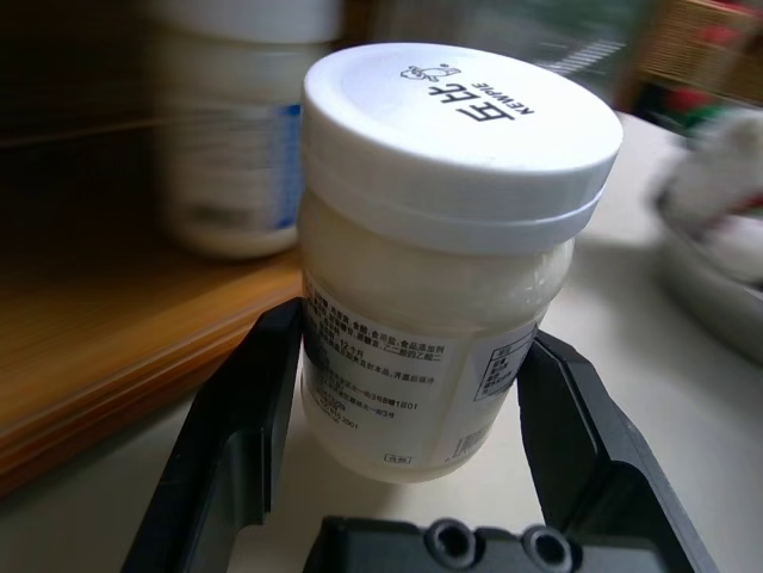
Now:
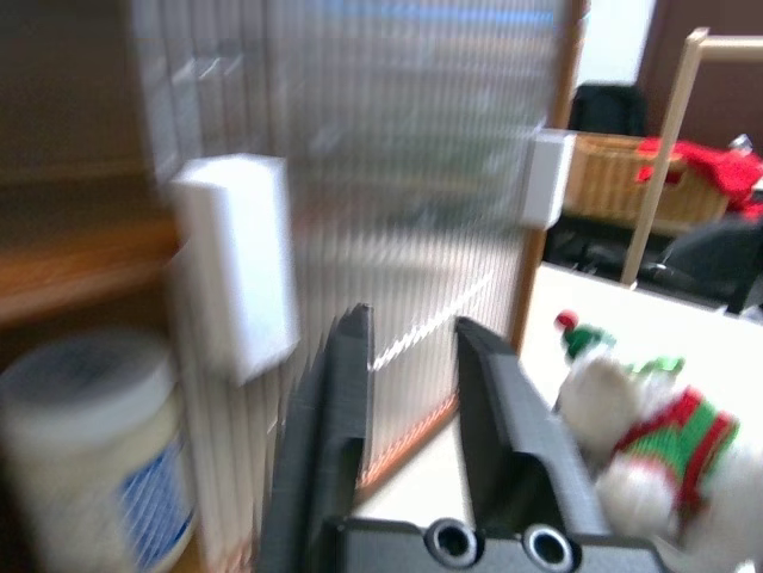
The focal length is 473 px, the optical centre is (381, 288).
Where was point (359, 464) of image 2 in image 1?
on the gripper
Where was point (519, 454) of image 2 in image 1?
on the gripper
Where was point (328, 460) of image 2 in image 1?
on the gripper
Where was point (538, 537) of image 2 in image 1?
on the gripper
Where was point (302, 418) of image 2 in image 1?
on the gripper
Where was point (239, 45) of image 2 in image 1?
out of view
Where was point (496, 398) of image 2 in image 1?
on the gripper
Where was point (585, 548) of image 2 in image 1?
on the gripper
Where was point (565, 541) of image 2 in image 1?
on the gripper
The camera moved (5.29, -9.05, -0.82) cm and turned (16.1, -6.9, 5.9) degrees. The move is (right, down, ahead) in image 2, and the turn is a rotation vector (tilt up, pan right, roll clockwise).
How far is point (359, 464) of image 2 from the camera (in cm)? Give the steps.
Match in image 1: it moves with the camera, so can't triangulate
Depth ≈ 7.2 cm
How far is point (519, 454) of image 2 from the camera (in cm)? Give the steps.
Match in image 1: it moves with the camera, so can't triangulate
Depth ≈ 7.3 cm
